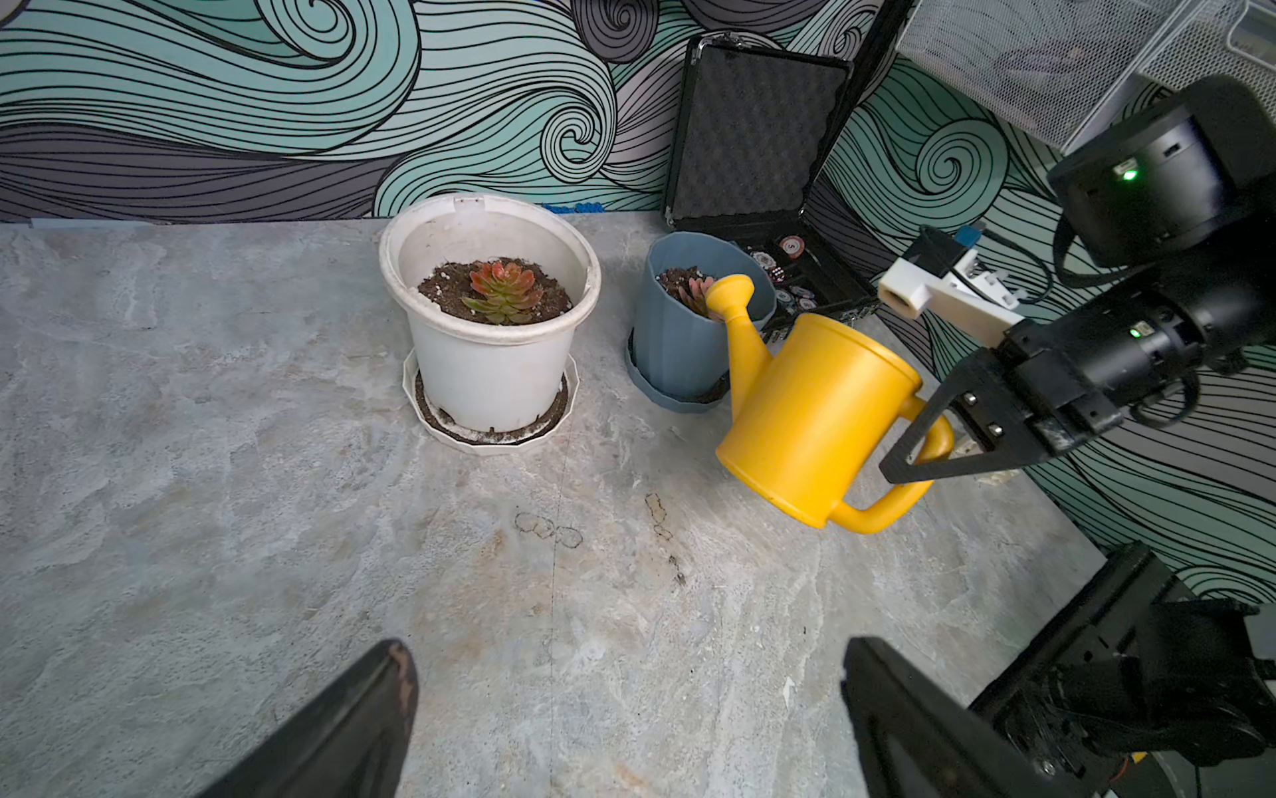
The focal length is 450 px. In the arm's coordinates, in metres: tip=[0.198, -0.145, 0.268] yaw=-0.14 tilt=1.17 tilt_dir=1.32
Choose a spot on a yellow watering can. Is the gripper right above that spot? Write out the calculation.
Yellow watering can: at (817, 403)
Spot straight below the gripper: (530, 753)
Error right in the image ≈ 0.155 m
Error up in the image ≈ 0.169 m
Image right, in the arm's axes = (cos(yaw), sin(yaw)) = (cos(-0.14), sin(-0.14)) = (0.990, -0.140)
Image up, in the arm's axes = (-sin(yaw), cos(yaw)) = (0.140, 0.990)
Move = error right × image right + error up × image up = 0.155 × (0.990, -0.140) + 0.169 × (0.140, 0.990) = (0.177, 0.146) m
New position = tip + move = (0.198, -0.145) + (0.177, 0.146) = (0.375, 0.001) m
Distance to move = √(0.177² + 0.146²) = 0.229 m
Lined up (within 0.02 m)? 0.229 ≥ 0.02, so no
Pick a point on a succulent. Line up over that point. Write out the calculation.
Succulent: at (507, 286)
Spot straight below the gripper: (530, 753)
Error right in the image ≈ -0.067 m
Error up in the image ≈ 0.291 m
Image right, in the arm's axes = (cos(yaw), sin(yaw)) = (cos(-0.14), sin(-0.14)) = (0.990, -0.140)
Image up, in the arm's axes = (-sin(yaw), cos(yaw)) = (0.140, 0.990)
Move = error right × image right + error up × image up = -0.067 × (0.990, -0.140) + 0.291 × (0.140, 0.990) = (-0.026, 0.297) m
New position = tip + move = (0.198, -0.145) + (-0.026, 0.297) = (0.172, 0.152) m
Distance to move = √((-0.026)² + 0.297²) = 0.298 m
Already lined up (within 0.02 m)? 0.298 ≥ 0.02, so no
